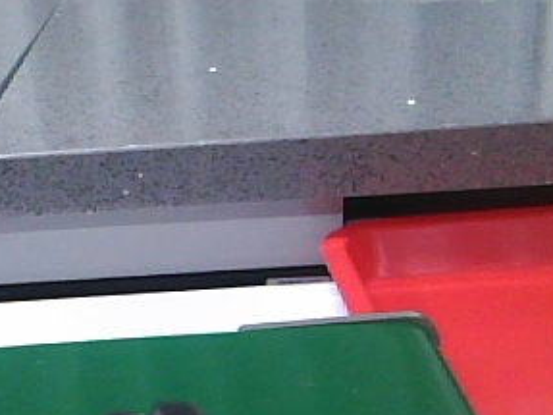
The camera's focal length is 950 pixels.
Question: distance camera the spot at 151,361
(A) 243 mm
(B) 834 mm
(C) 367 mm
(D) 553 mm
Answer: (C) 367 mm

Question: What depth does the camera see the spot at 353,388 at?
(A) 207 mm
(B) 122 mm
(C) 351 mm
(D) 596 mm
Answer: (C) 351 mm

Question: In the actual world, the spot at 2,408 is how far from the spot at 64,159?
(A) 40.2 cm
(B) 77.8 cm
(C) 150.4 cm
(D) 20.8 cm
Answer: (D) 20.8 cm

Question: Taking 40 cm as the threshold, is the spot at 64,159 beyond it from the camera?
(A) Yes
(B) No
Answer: (A) Yes

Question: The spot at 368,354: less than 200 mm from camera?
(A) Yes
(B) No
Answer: (B) No

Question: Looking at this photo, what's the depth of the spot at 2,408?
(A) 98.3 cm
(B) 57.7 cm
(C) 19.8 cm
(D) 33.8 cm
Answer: (D) 33.8 cm

